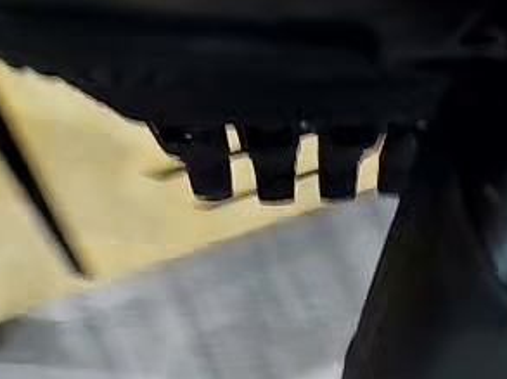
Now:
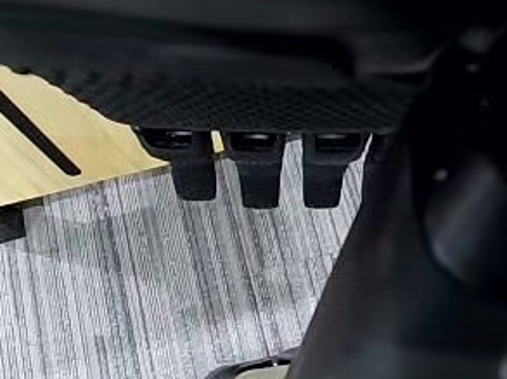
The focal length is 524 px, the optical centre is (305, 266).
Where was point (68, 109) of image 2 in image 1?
[116, 223]
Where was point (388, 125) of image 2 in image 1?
on the gripper
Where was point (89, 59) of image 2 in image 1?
on the gripper
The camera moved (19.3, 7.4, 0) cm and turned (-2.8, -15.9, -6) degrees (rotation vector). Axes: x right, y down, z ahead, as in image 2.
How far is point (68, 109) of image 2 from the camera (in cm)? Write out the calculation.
In image 1: (116, 223)
Lens distortion: small
Corrected for the turn = (116, 223) rotated by (2.8, 15.9, 6) degrees = (275, 189)
Shift in x = 275 - 68 = 207 px
Pixels from centre = 275 - 305 = -30 px
Depth = (focal length × move right - pixels from centre × move ahead) / shift = (524 × 19.3 - (-30) × 0) / 207 = (10113.2 - 0) / 207 = 10113.2 / 207 = 48.9 cm
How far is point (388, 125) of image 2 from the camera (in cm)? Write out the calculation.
In image 1: it moves with the camera, so can't triangulate
Estimated depth ≈ 8.5 cm
